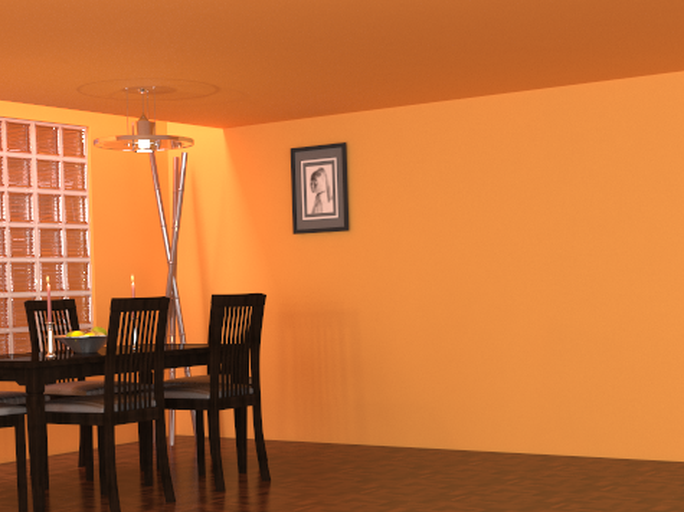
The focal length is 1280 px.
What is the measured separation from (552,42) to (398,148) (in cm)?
172

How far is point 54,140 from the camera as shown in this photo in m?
6.73

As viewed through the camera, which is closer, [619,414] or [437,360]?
[619,414]

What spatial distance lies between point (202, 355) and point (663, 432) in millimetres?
2055

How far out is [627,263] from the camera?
5.69 metres

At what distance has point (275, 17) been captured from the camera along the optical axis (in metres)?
4.28

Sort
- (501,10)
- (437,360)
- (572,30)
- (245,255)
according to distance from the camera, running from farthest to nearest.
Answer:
(245,255), (437,360), (572,30), (501,10)

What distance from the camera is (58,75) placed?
529 cm

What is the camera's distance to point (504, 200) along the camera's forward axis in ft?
19.9

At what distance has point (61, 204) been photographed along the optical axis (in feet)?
22.1

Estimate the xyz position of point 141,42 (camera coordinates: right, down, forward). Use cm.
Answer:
(-71, -76, 464)

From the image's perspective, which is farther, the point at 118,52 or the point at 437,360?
the point at 437,360

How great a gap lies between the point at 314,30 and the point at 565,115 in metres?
1.79

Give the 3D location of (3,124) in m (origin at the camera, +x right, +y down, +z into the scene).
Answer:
(-1.68, -0.65, 6.46)

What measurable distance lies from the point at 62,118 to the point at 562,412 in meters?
3.00

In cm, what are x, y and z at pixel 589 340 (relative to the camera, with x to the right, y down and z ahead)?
(114, 39, 580)

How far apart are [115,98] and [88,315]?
1.42 meters

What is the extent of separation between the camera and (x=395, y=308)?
644 centimetres

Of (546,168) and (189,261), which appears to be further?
(189,261)

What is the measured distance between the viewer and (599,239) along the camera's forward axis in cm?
578

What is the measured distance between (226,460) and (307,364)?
0.85 m

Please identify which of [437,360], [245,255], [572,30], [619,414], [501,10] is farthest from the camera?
[245,255]

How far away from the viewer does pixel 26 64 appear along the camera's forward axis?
16.4ft
